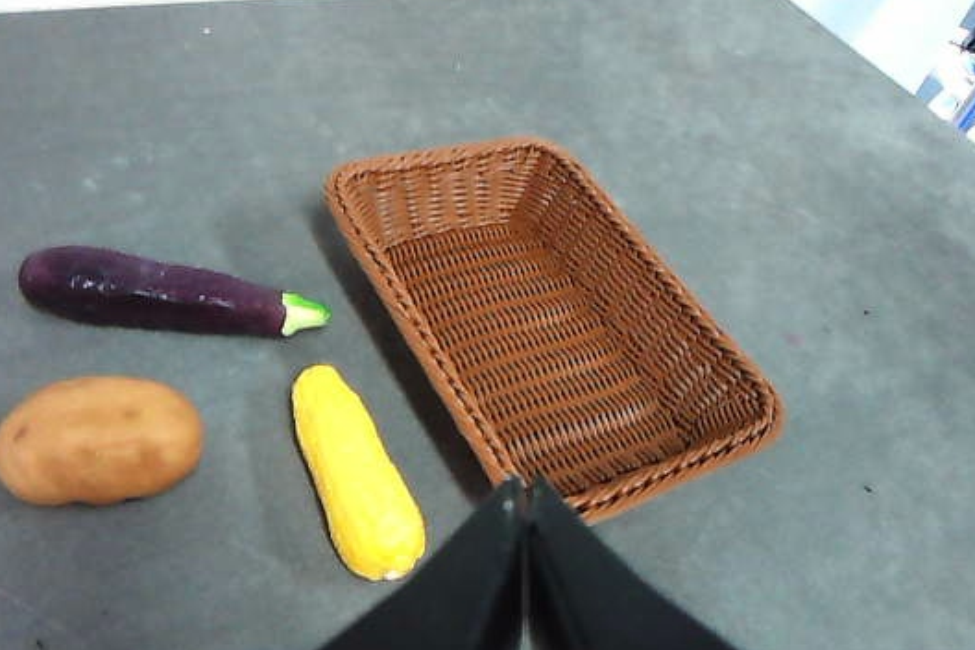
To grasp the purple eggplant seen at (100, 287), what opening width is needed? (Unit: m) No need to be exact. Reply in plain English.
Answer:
The real width of the purple eggplant seen at (100, 287) is roughly 0.04 m.
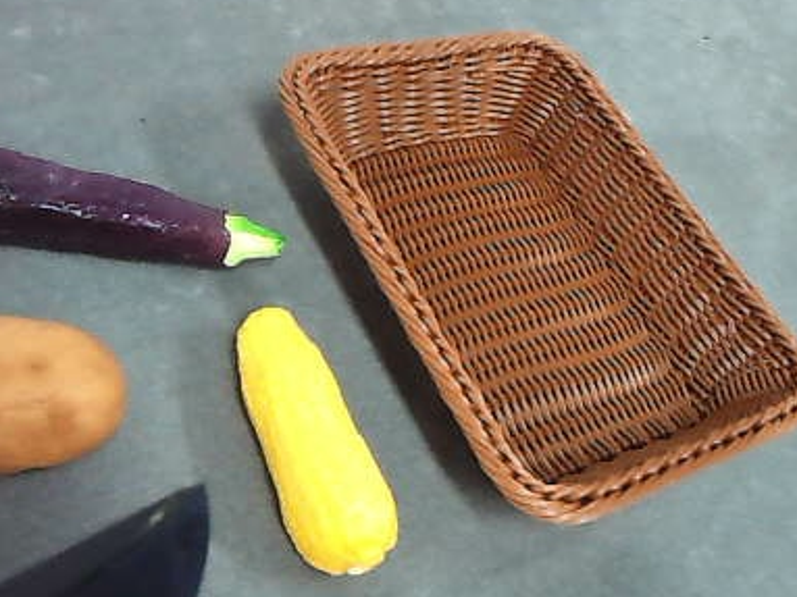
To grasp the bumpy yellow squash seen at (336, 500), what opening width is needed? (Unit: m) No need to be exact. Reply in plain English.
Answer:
The real width of the bumpy yellow squash seen at (336, 500) is roughly 0.04 m.
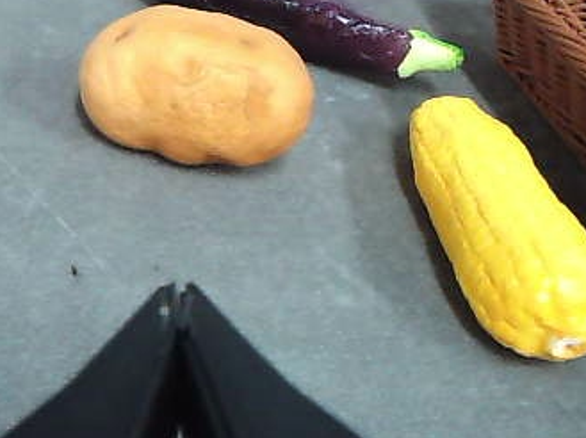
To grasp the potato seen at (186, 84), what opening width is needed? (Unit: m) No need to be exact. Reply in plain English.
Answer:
The real width of the potato seen at (186, 84) is roughly 0.06 m.
